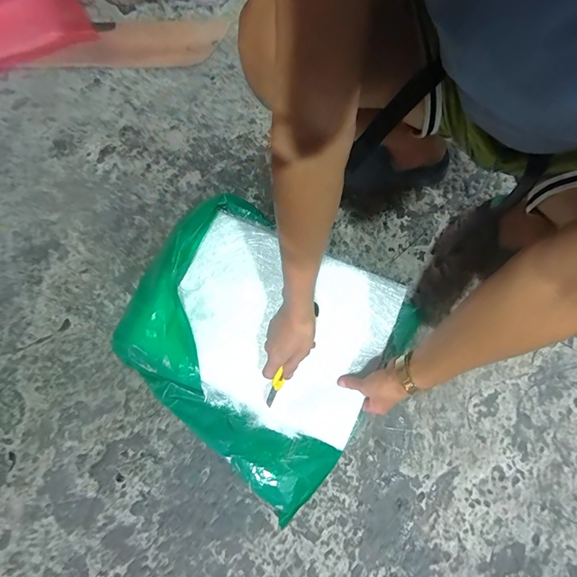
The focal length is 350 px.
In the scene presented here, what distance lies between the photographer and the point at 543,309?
0.932ft

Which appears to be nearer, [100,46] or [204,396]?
[204,396]

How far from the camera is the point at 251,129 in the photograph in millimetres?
714

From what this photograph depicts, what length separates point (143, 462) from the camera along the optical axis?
0.55m

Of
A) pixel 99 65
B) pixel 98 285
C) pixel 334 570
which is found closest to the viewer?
pixel 334 570

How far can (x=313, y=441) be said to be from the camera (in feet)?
1.77

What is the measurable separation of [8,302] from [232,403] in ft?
1.45

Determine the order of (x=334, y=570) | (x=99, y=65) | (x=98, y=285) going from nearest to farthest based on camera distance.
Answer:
1. (x=334, y=570)
2. (x=98, y=285)
3. (x=99, y=65)

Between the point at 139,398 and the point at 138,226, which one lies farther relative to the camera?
the point at 138,226

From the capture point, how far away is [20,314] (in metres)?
0.62

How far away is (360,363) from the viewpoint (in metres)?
0.56

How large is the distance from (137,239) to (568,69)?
0.63 meters

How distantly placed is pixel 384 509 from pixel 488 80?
0.55 meters

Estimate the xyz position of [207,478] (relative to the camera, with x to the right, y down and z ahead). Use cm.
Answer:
(-12.5, 29.3, 54.4)

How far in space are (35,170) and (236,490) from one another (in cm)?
70.4

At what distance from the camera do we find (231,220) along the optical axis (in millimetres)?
616

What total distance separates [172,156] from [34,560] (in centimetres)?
70.3

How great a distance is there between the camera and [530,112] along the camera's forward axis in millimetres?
268

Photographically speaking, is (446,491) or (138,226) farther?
(138,226)

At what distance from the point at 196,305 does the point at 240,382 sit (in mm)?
144

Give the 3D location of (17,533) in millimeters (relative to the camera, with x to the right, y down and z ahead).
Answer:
(-405, 365, 525)

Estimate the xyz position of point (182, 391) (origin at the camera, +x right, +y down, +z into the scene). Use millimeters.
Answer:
(-168, 163, 558)

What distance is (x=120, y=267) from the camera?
63.9 cm
